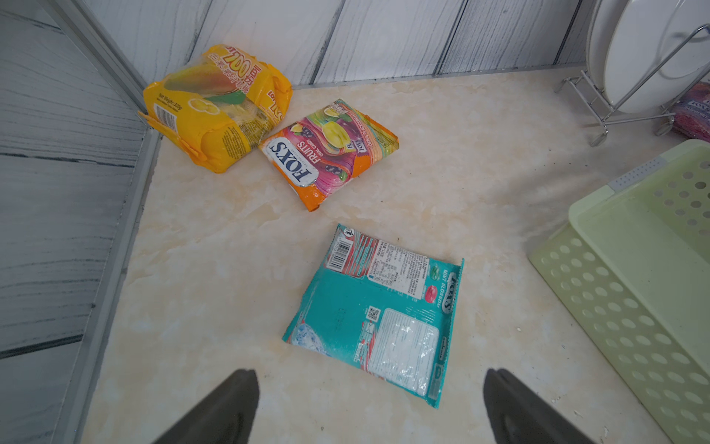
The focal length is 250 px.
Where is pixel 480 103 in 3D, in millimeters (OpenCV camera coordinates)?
(193, -204, 409)

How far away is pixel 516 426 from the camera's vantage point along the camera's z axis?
73 millimetres

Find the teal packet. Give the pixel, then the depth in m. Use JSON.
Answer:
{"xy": [376, 311], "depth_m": 0.253}

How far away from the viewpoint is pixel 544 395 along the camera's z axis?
238 mm

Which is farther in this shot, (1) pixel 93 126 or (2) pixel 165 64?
(2) pixel 165 64

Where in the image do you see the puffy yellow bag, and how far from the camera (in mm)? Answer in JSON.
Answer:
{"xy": [215, 104], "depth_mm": 322}

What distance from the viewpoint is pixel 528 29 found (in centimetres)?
42.0

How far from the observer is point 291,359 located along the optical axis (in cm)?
25.1

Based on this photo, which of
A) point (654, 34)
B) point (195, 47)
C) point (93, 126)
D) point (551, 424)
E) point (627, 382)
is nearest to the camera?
point (551, 424)

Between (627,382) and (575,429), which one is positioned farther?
(627,382)

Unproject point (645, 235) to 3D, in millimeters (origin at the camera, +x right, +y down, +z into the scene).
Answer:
(337, -1, 295)

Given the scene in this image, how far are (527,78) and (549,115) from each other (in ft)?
0.289

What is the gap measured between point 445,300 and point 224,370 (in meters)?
0.231

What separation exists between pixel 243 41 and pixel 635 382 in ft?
2.007

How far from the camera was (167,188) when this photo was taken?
0.331m

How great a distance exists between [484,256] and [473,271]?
0.023 metres

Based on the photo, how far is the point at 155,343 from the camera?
252 millimetres

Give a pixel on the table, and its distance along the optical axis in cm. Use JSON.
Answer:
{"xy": [461, 154], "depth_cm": 36.3}

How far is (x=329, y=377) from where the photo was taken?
24.6 cm

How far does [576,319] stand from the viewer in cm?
26.3
